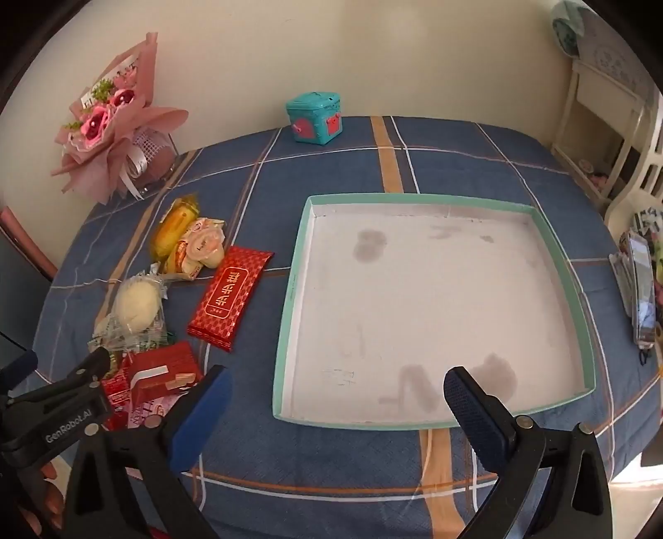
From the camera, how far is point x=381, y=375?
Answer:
7.8 inches
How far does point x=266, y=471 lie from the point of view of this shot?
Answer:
6.4 inches
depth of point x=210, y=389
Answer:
3.2 inches
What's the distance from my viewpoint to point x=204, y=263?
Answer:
10.4 inches
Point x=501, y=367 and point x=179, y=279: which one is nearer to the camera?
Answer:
point x=501, y=367
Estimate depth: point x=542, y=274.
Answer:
8.7 inches
